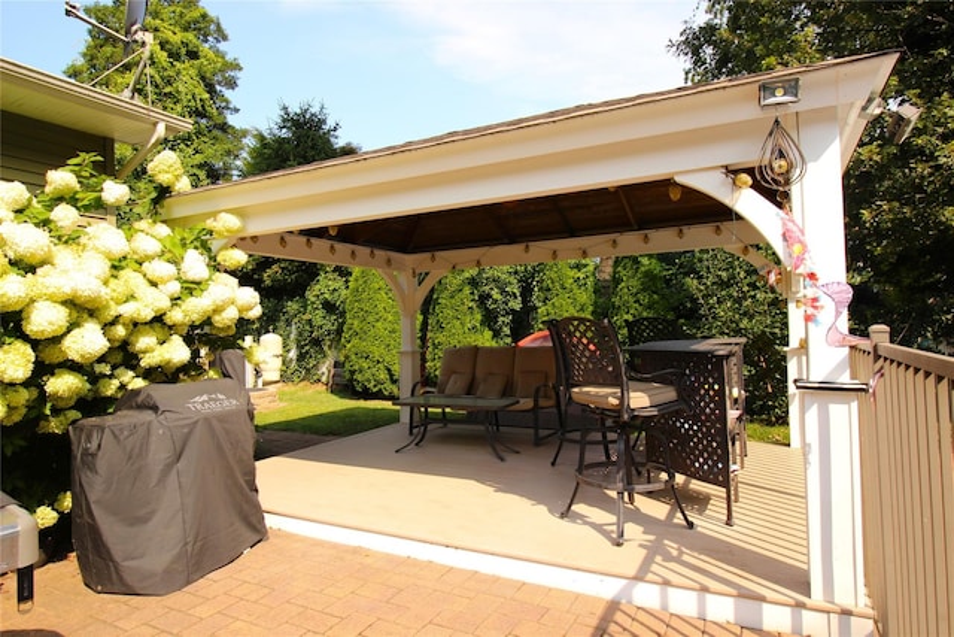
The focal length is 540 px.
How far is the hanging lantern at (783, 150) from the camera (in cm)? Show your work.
Opposite edges: (778, 118), (778, 191)
True size ~ 34.4 cm
Apparent size = 191 - 118 = 73 px
Distance from the camera = focal length * true size / apparent size = 540 * 34.4 / 73 = 254.5 cm
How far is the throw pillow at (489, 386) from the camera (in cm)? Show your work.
Opposite edges: (476, 388), (505, 388)
True size ~ 33.0 cm
Apparent size = 505 - 476 = 29 px
Distance from the camera = focal length * true size / apparent size = 540 * 33.0 / 29 = 614.5 cm
